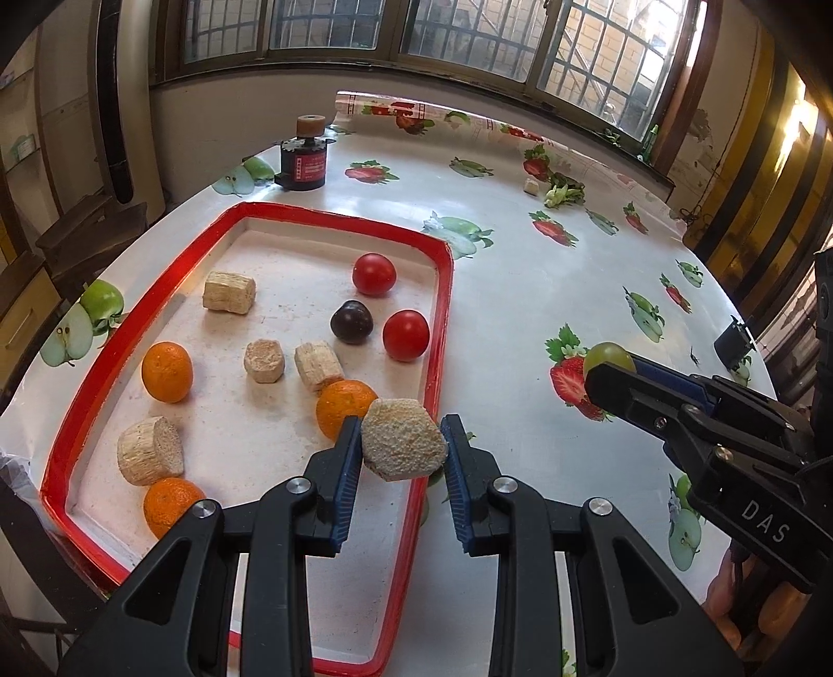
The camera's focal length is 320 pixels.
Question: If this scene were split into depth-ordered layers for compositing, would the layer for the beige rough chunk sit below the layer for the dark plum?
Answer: no

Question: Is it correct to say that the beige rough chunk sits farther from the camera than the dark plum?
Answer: no

